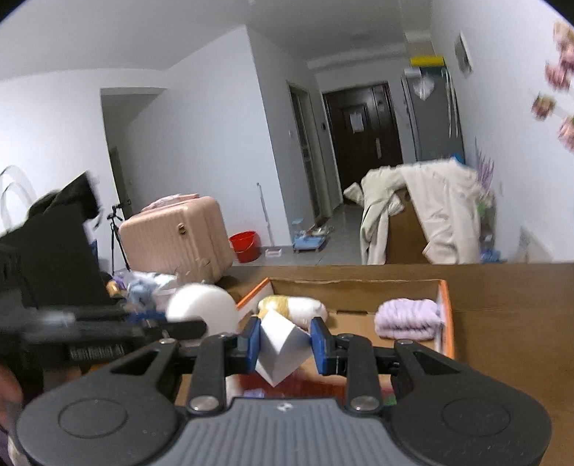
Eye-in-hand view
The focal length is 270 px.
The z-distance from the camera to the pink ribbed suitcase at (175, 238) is 2.2 feet.
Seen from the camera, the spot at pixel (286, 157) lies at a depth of 10.1 feet.
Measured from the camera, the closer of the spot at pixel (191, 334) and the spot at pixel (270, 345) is the spot at pixel (270, 345).
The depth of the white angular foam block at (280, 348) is 0.4 feet.
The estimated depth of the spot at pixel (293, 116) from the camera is 11.1 feet.
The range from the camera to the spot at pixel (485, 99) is 4.4 feet.
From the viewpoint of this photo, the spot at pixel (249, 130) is 9.3 feet away.
